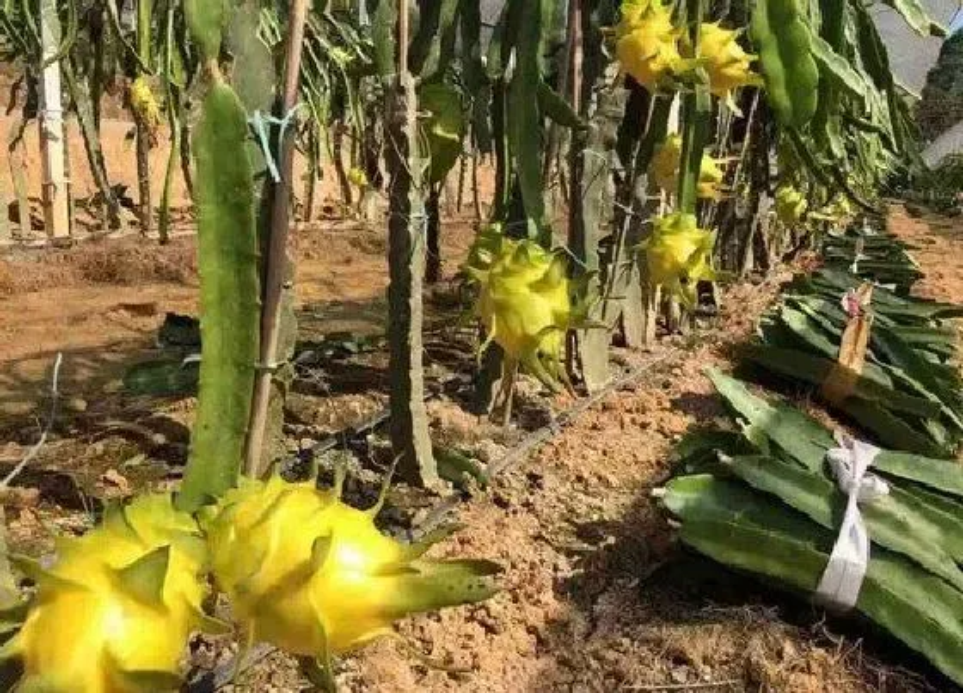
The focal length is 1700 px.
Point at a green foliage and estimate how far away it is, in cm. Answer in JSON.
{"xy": [224, 296], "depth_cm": 105.0}
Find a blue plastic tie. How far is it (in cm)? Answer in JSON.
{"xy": [263, 134], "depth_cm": 119.9}
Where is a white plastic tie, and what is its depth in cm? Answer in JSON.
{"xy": [852, 525], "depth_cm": 159.1}
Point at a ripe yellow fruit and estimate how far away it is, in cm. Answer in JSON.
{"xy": [325, 570], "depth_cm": 91.7}
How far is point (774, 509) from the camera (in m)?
1.656
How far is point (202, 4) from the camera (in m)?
1.086
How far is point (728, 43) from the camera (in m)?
1.515
